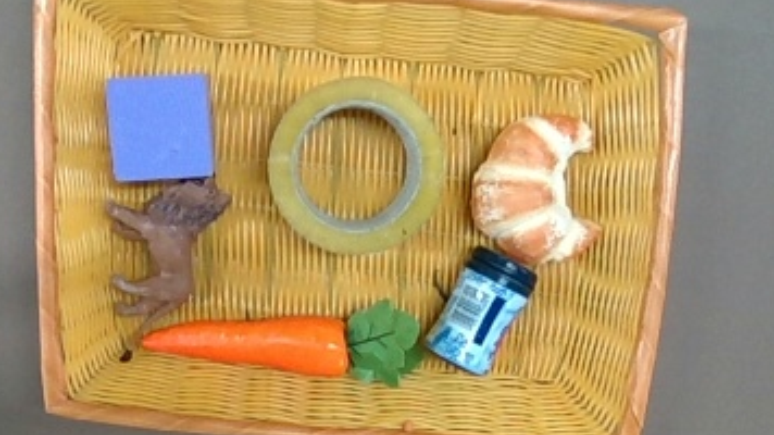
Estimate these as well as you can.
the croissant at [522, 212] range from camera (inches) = 21.1
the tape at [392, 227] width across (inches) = 4.4
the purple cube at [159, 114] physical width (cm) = 6.0
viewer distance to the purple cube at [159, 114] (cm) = 50.0
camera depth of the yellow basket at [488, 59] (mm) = 542
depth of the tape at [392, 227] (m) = 0.547
